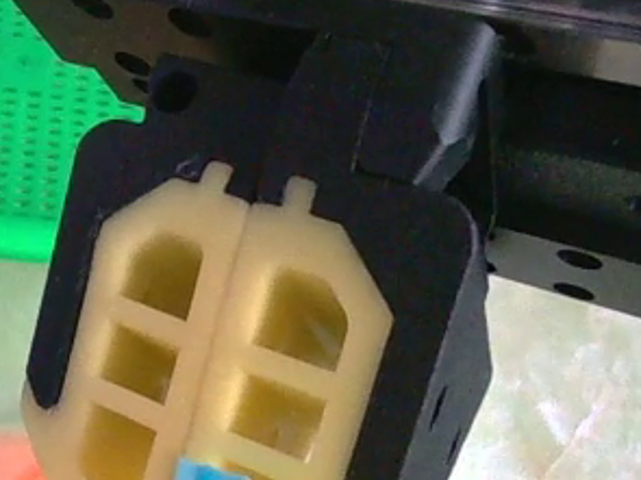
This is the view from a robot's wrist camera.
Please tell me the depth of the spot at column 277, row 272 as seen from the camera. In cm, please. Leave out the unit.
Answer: 10
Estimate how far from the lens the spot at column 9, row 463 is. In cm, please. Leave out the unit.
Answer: 26
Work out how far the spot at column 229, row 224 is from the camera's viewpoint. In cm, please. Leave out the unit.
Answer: 10
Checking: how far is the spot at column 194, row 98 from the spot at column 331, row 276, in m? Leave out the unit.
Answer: 0.03
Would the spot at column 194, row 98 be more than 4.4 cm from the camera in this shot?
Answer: yep
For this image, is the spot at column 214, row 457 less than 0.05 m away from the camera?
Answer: nope
